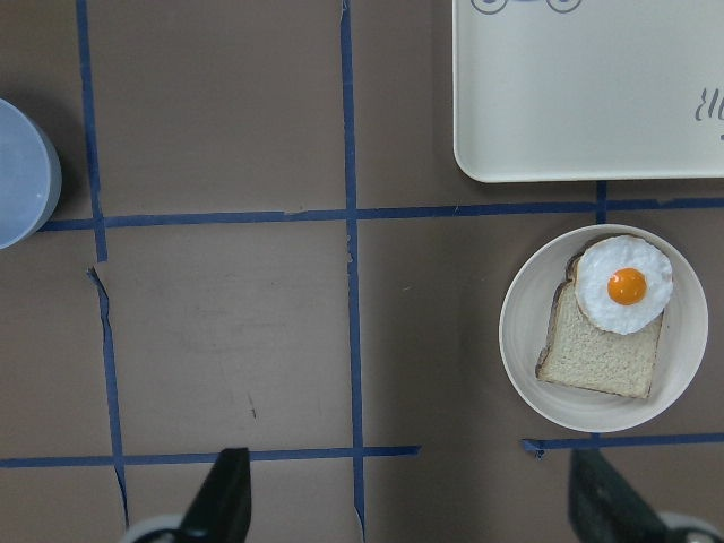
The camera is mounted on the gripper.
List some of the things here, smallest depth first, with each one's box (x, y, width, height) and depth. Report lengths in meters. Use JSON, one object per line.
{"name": "fried egg", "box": [575, 235, 98, 100], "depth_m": 0.485}
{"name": "white tray", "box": [453, 0, 271, 182], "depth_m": 0.493}
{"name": "light blue bowl", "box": [0, 100, 61, 149], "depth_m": 0.494}
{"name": "bread slice", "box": [535, 275, 128, 123], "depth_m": 0.504}
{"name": "white plate", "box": [499, 224, 209, 208], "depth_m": 0.515}

